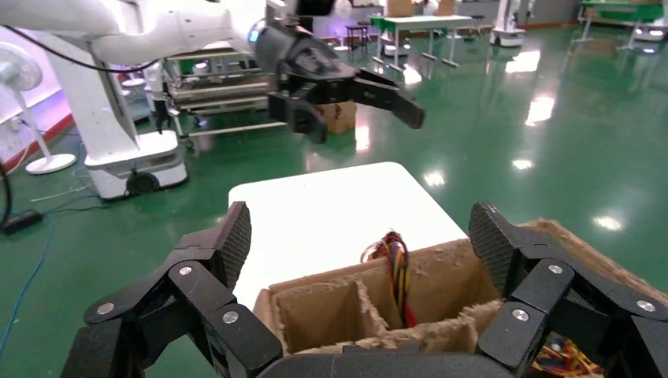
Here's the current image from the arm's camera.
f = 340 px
How far back from the lens is pixel (x=183, y=159) in centimeters? Number only. 249
Need depth of pixel (x=31, y=198) from the camera. (Unit: centimeters) Number only. 250
What's the depth of pixel (x=582, y=229) in this frame in centimeters? Number only. 200
Find the distance between pixel (x=163, y=215) and the camera. (Unit: centimeters) Number only. 226
